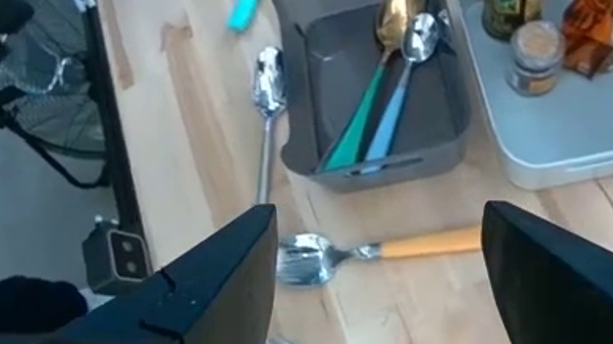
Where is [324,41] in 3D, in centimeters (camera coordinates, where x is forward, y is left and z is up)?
(47.7, -1.8, 12.2)

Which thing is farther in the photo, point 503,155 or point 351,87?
point 351,87

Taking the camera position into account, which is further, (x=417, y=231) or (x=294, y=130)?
(x=294, y=130)

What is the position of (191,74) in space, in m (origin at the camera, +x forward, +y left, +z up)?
(0.515, 0.113, 0.097)

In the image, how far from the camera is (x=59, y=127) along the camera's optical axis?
1.326 m

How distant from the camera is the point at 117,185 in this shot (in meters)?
0.500

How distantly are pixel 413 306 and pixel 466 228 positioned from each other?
7.2cm

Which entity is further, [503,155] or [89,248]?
[89,248]

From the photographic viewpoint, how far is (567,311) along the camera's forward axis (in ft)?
0.241

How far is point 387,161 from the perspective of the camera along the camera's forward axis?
356 mm

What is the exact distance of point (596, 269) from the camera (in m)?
0.072

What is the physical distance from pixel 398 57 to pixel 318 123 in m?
0.091

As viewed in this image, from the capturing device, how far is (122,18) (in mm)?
567

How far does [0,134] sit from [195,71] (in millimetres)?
1464

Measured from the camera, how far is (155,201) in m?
0.481

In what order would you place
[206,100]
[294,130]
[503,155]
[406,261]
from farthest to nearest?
[206,100]
[294,130]
[406,261]
[503,155]

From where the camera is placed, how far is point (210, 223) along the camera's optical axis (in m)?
0.458

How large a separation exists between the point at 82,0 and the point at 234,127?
25.9 cm

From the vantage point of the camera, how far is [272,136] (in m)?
0.465

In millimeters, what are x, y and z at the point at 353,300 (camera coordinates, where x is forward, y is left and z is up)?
(401, -37, -99)

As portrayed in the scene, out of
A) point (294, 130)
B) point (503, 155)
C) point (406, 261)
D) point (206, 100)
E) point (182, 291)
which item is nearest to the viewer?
point (182, 291)

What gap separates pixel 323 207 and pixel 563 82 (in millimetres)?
221

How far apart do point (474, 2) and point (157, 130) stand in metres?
0.318
